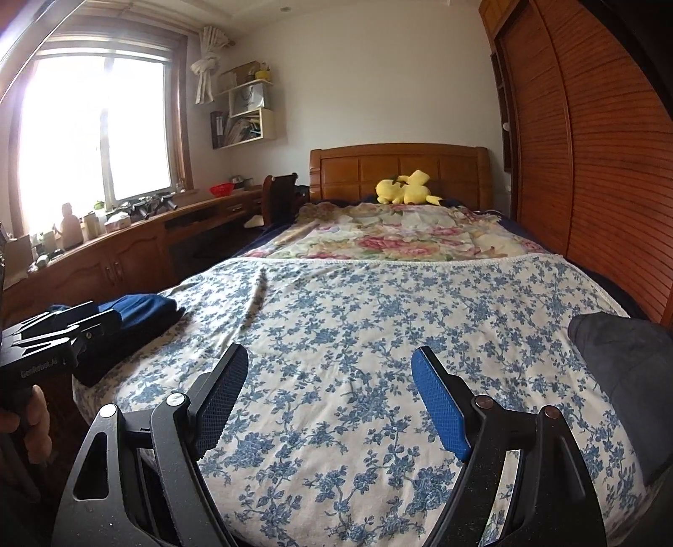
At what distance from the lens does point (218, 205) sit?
1683 millimetres

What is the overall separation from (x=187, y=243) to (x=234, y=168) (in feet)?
3.941

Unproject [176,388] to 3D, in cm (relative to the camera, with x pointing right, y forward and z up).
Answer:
(-28.0, 37.9, -19.9)

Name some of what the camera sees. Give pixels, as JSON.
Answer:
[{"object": "dark grey garment", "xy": [623, 362]}]

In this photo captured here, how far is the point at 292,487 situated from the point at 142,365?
1.376 ft

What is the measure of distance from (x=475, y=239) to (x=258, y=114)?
6.440 ft

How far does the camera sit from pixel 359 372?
1.417 feet

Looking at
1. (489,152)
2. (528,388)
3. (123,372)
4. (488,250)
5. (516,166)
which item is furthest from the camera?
(489,152)

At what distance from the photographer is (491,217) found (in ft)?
4.720

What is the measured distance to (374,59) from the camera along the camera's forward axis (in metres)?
1.562

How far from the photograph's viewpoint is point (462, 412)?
7.3cm

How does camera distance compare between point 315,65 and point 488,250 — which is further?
point 315,65

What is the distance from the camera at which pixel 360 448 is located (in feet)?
0.910

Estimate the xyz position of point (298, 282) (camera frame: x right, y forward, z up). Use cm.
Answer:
(-10.1, 81.2, -1.3)

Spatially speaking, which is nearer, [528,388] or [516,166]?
[528,388]

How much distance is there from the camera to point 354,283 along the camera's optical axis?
2.566 ft

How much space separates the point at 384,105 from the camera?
1.734 meters

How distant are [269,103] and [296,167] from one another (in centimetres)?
68.6
